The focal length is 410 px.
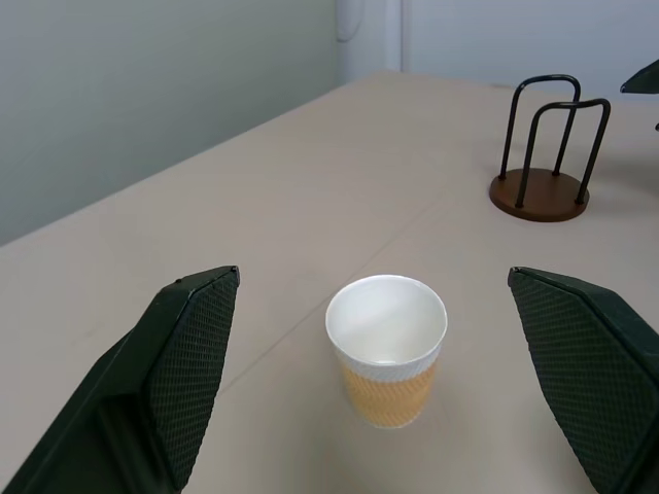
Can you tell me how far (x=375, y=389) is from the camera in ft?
0.783

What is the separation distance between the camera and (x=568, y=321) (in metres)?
0.078

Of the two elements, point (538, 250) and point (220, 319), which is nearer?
point (220, 319)

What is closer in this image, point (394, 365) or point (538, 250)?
point (394, 365)

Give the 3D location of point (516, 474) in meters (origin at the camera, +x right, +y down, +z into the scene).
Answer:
(0.114, 0.139, 0.244)

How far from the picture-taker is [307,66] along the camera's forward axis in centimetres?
96.8

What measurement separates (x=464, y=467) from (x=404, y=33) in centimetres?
98.8

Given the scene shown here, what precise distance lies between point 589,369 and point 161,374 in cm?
7.4

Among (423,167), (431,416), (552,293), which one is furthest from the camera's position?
(423,167)

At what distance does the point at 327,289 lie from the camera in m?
0.390

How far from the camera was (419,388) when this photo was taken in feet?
0.805

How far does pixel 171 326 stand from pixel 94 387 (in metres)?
0.014

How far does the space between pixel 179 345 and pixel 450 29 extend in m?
1.016

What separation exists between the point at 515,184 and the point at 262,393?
36.8 cm

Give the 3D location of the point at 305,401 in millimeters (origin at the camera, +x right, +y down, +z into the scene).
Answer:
(-18, 113, 298)

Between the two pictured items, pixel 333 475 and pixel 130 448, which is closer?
pixel 130 448

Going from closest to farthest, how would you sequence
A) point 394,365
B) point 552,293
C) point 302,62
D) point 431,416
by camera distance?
1. point 552,293
2. point 394,365
3. point 431,416
4. point 302,62

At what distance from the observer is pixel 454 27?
0.888m

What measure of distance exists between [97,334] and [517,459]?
36.9 centimetres

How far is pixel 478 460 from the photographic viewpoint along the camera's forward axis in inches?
9.98

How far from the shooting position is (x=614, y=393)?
66 millimetres

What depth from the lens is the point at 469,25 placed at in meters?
0.866

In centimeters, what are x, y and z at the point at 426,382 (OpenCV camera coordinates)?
(5.9, 8.2, 24.7)
